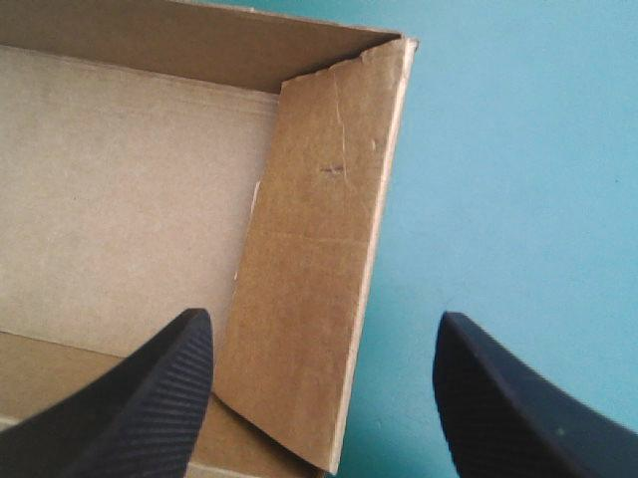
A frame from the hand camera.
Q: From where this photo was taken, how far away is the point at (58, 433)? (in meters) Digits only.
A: 0.069
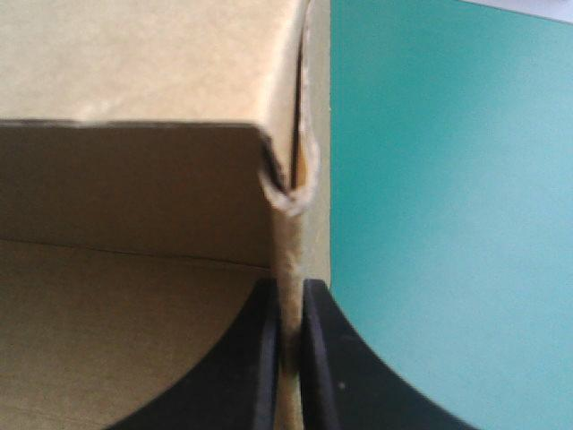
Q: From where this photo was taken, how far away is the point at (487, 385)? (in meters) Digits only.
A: 0.221
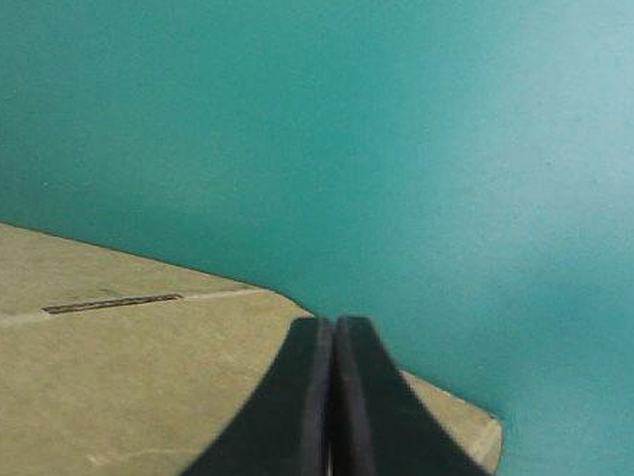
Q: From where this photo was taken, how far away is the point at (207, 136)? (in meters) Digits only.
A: 0.308
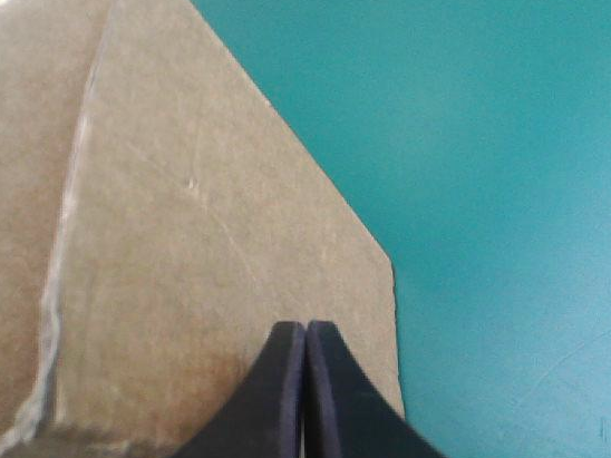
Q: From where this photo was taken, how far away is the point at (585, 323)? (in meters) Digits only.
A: 0.214
